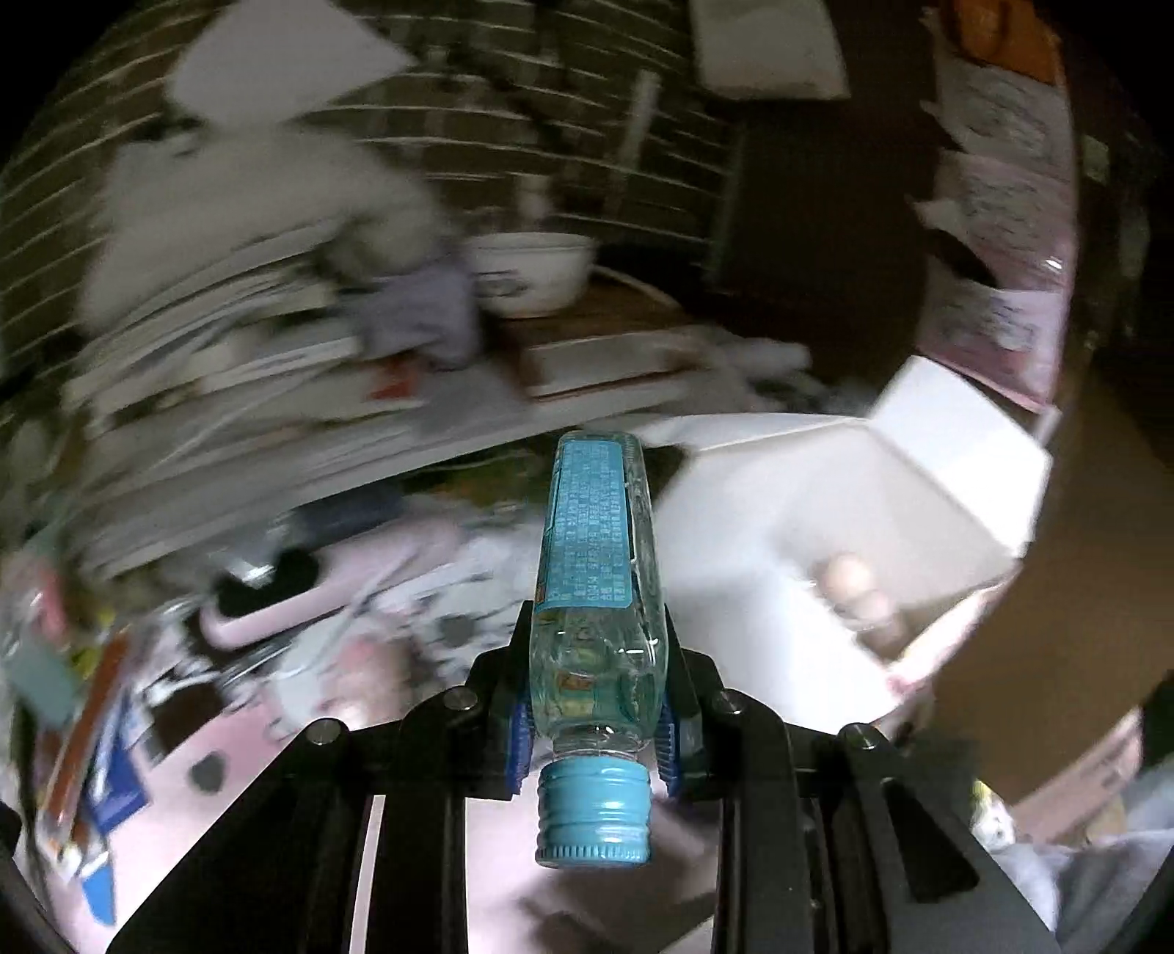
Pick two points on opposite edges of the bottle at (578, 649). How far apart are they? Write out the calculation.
Real span ≈ 2.6 cm
Endpoints: (530, 649), (666, 649)
Span in the image = 666 - 530 = 136 px
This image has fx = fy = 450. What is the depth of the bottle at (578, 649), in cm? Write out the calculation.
Distance = focal length × real span / span in the image = 450 × 2.6 / 136 = 8.6 cm
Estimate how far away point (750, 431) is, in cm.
23.6
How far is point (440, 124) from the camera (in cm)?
40.1
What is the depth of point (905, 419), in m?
0.244
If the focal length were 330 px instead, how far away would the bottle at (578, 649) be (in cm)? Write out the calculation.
Distance = focal length × real span / span in the image = 330 × 2.6 / 136 = 6.3 cm
